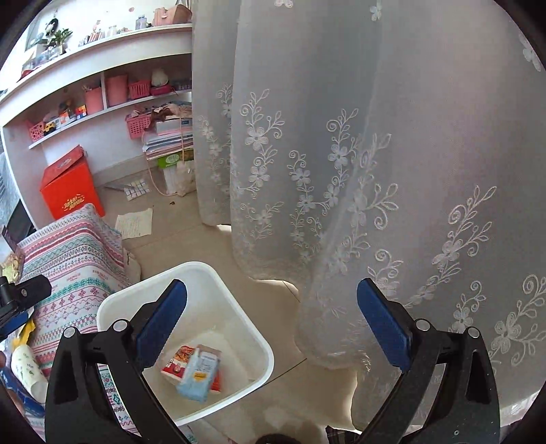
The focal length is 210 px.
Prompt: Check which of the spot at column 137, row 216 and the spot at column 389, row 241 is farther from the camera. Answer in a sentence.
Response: The spot at column 137, row 216 lies farther out.

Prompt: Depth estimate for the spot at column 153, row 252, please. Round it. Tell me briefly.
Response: Depth: 0.65 metres.

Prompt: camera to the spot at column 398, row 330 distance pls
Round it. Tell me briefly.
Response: 0.06 metres from the camera.

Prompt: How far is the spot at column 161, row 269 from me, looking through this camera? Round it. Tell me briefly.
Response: Depth: 0.60 metres.

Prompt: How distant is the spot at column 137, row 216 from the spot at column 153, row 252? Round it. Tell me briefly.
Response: About 0.24 metres apart.

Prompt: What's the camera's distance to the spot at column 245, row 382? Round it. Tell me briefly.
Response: 0.36 metres from the camera.

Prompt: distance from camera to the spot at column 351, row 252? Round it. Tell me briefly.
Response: Around 0.23 metres.

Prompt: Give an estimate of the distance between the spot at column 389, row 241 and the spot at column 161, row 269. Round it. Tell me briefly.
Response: Somewhere around 0.65 metres.

